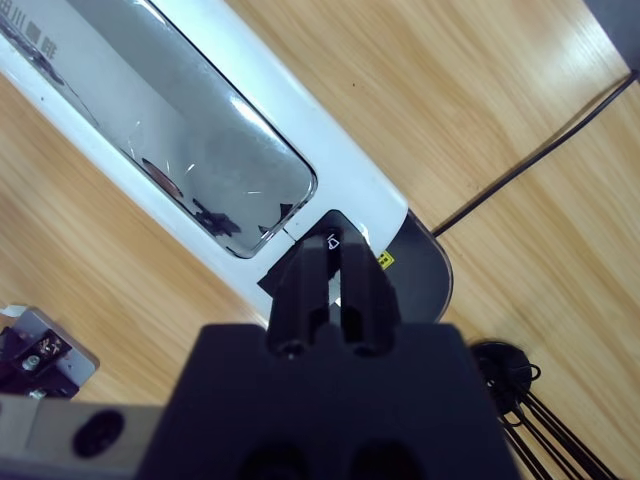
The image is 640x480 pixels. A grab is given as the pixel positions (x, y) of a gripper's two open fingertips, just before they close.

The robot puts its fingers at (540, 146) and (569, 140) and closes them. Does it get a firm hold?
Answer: No

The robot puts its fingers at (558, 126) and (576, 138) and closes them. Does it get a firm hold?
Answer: Yes

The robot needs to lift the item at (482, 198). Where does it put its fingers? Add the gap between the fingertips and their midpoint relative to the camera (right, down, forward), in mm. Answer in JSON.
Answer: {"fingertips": [[547, 130], [561, 156]], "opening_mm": 34, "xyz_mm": [251, -123, 326]}

